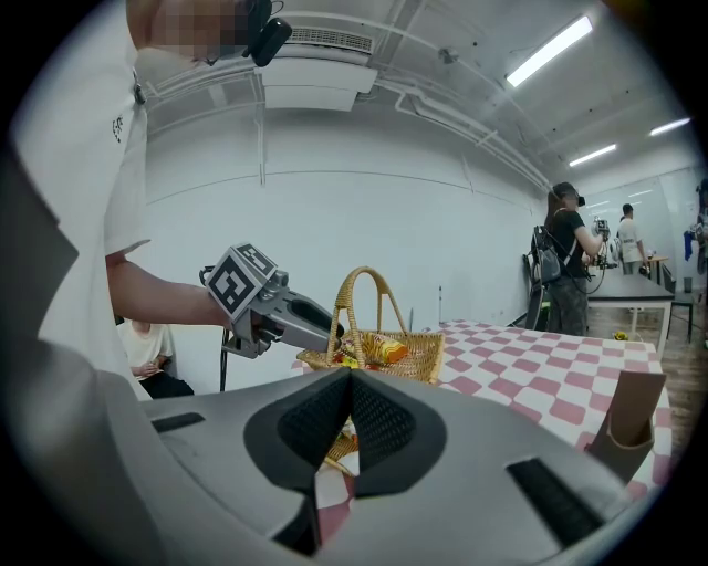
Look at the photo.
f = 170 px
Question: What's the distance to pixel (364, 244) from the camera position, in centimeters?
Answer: 142.4 cm

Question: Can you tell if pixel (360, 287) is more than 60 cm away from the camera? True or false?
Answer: True

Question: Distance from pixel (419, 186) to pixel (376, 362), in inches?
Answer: 77.2 in

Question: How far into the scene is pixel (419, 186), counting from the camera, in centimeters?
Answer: 164.5 cm

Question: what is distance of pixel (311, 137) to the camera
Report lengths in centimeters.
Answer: 132.9 cm

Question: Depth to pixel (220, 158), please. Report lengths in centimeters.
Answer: 109.5 cm

